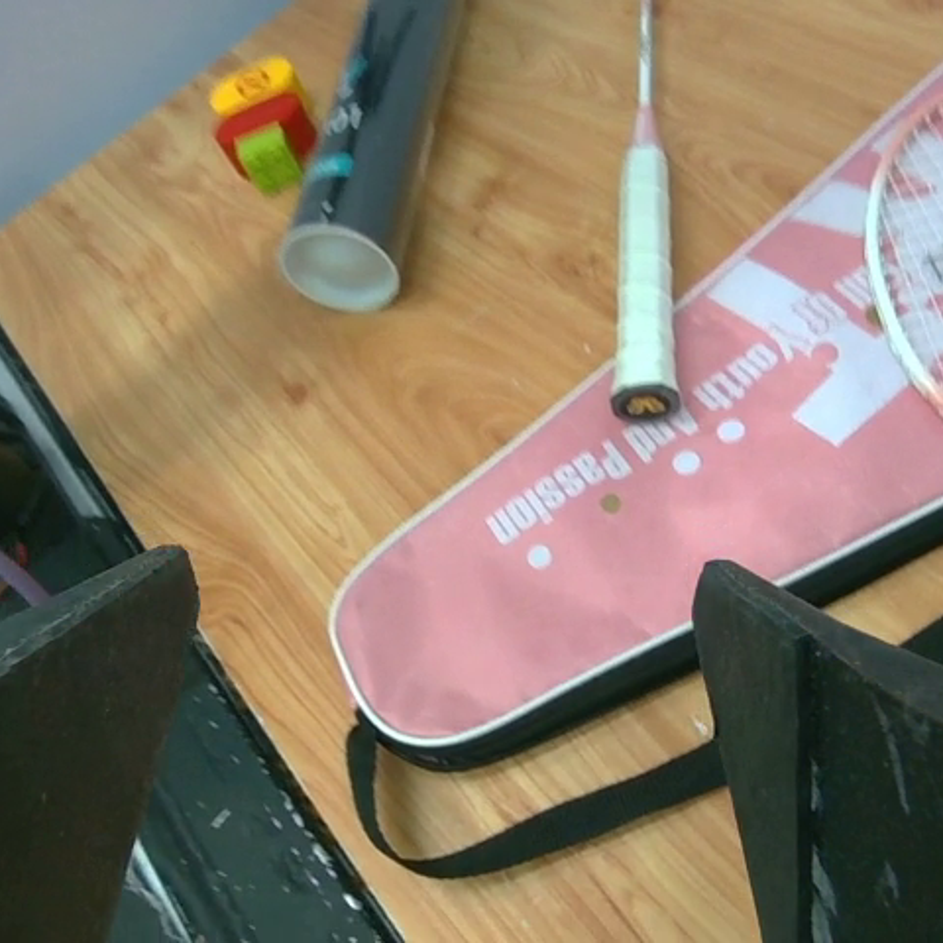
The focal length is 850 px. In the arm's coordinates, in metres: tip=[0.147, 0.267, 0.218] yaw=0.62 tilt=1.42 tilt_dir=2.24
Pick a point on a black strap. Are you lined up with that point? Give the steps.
Black strap: at (670, 784)
Where the gripper would land, going straight down: (610, 780)
Error right in the image: about 0.022 m
Error up in the image: about -0.002 m
Image right, in the arm's axes = (cos(yaw), sin(yaw)) = (cos(0.62), sin(0.62)) = (0.814, 0.581)
Image up, in the arm's axes = (-sin(yaw), cos(yaw)) = (-0.581, 0.814)
Move = error right * image right + error up * image up = 0.022 * (0.814, 0.581) + (-0.002) * (-0.581, 0.814) = (0.019, 0.011) m
Target = tip + move = (0.147, 0.267) + (0.019, 0.011) = (0.166, 0.278) m
Distance to move = sqrt(0.019^2 + 0.011^2) = 0.022 m
Lined up (within 0.02 m)? 0.022 >= 0.02, so no
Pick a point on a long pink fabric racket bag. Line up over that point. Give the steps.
Long pink fabric racket bag: at (515, 604)
Where the gripper would land, going straight down: (610, 780)
Error right in the image: about -0.033 m
Error up in the image: about 0.070 m
Image right, in the arm's axes = (cos(yaw), sin(yaw)) = (cos(0.62), sin(0.62)) = (0.814, 0.581)
Image up, in the arm's axes = (-sin(yaw), cos(yaw)) = (-0.581, 0.814)
Move = error right * image right + error up * image up = -0.033 * (0.814, 0.581) + 0.070 * (-0.581, 0.814) = (-0.068, 0.038) m
Target = tip + move = (0.147, 0.267) + (-0.068, 0.038) = (0.079, 0.305) m
Distance to move = sqrt((-0.068)^2 + 0.038^2) = 0.078 m
Lined up already (within 0.02 m)? 0.078 >= 0.02, so no
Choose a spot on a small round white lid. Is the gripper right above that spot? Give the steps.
Small round white lid: at (340, 274)
Where the gripper would land, going straight down: (610, 780)
Error right in the image: about -0.124 m
Error up in the image: about 0.267 m
Image right, in the arm's axes = (cos(yaw), sin(yaw)) = (cos(0.62), sin(0.62)) = (0.814, 0.581)
Image up, in the arm's axes = (-sin(yaw), cos(yaw)) = (-0.581, 0.814)
Move = error right * image right + error up * image up = -0.124 * (0.814, 0.581) + 0.267 * (-0.581, 0.814) = (-0.256, 0.145) m
Target = tip + move = (0.147, 0.267) + (-0.256, 0.145) = (-0.109, 0.412) m
Distance to move = sqrt((-0.256)^2 + 0.145^2) = 0.294 m
Lined up (within 0.02 m)? 0.294 >= 0.02, so no
